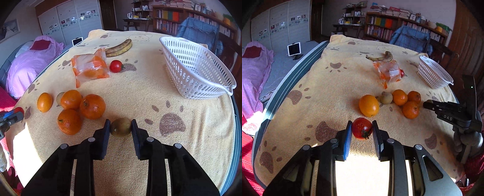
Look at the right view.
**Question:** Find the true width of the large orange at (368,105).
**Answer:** Approximately 39 mm

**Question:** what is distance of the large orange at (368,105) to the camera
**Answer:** Approximately 169 mm

